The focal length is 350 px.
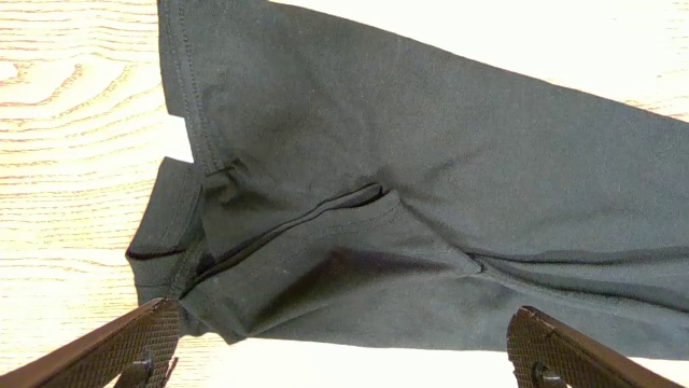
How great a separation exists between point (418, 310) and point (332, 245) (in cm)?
8.1

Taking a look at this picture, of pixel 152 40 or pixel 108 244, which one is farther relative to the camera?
pixel 108 244

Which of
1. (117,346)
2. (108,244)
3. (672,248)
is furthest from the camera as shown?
(672,248)

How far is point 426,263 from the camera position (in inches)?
10.00

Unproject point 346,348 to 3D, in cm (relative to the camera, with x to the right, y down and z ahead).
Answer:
(0.0, 11.8, 26.8)

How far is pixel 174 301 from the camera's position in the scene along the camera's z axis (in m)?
0.248

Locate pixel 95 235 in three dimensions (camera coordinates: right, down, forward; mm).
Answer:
(-174, 28, 240)

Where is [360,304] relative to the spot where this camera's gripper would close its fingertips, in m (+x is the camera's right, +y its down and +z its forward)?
(0.011, 0.047, 0.162)

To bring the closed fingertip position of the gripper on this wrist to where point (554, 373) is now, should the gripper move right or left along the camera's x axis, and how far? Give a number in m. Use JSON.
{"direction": "right", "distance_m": 0.047}

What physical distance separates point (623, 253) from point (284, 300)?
0.838 feet

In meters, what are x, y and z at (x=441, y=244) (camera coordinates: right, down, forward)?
(0.069, 0.035, 0.251)

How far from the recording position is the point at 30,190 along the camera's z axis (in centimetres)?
23.2

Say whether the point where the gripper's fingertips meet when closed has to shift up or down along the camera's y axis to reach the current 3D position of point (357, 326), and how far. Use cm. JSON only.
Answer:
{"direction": "down", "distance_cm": 6.4}

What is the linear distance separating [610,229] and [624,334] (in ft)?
0.291

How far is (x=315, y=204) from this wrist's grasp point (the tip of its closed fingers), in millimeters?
153

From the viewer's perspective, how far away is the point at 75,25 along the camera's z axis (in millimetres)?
215

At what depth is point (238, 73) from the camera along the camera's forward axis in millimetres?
226

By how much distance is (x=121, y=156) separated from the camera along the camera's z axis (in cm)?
23.1

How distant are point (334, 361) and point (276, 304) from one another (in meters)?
0.067

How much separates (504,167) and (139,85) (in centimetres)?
25.1

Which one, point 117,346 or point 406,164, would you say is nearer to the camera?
point 117,346

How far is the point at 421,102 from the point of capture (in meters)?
0.235

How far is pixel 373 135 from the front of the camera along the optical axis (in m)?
0.237

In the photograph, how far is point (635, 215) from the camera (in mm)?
256

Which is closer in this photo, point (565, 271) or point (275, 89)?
point (275, 89)

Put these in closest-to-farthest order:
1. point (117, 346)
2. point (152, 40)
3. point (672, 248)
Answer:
point (117, 346) → point (152, 40) → point (672, 248)
